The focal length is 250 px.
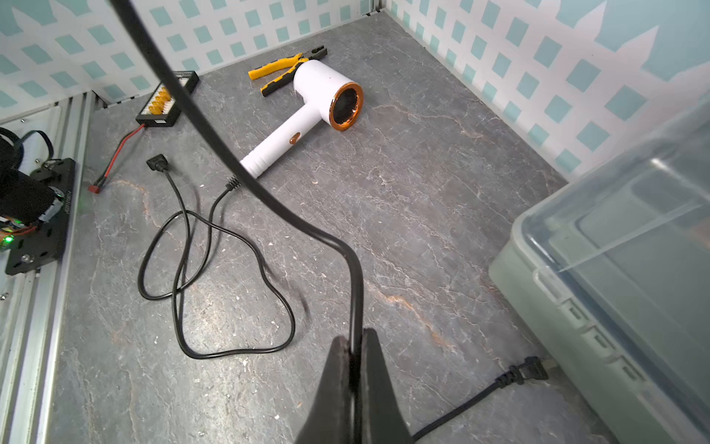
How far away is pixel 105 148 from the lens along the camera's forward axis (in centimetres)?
47.0

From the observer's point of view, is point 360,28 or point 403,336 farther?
point 360,28

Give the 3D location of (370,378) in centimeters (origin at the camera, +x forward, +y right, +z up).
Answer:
(7.4, 0.6, -4.5)

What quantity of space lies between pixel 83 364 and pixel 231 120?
39.4 centimetres

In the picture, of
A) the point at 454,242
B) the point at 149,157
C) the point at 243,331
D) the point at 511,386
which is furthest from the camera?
the point at 149,157

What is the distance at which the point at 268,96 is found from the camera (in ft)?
1.65

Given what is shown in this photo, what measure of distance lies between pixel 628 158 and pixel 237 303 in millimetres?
374

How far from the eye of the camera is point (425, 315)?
0.966ft

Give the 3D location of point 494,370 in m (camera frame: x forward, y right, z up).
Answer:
(0.264, 0.155, -0.155)

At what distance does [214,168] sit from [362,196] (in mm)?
260

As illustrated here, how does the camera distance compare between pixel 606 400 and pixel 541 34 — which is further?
pixel 541 34

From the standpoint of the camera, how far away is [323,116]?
0.41 m

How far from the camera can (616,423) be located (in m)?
0.22

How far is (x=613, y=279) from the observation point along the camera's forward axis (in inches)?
6.53

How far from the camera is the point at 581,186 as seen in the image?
6.92 inches

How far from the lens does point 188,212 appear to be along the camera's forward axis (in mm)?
368

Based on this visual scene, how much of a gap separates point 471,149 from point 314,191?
26.1 centimetres

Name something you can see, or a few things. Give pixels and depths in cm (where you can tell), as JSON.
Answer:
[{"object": "clear bin", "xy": [557, 308]}, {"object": "cord", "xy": [357, 300]}, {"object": "plug", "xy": [531, 369], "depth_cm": 25.8}, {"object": "white hair dryer", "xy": [318, 91], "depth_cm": 39.8}]
